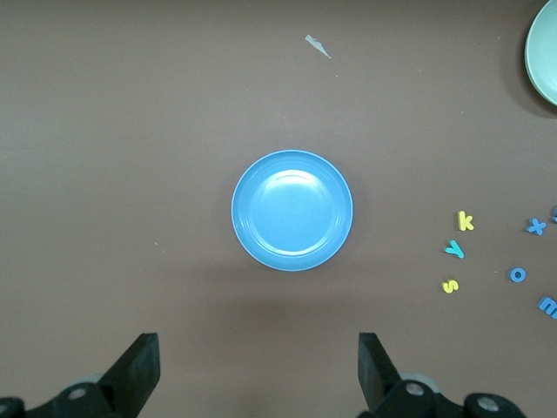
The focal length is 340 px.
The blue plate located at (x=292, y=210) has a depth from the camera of 0.57 meters.
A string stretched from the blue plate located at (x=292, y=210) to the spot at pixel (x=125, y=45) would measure 0.39 meters.
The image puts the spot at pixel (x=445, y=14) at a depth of 0.54 meters.
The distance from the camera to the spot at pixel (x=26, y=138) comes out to 0.57 meters.
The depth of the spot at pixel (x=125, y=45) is 0.56 meters.
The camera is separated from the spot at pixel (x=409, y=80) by 0.55 meters.
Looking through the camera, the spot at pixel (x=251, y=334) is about 0.59 meters away.
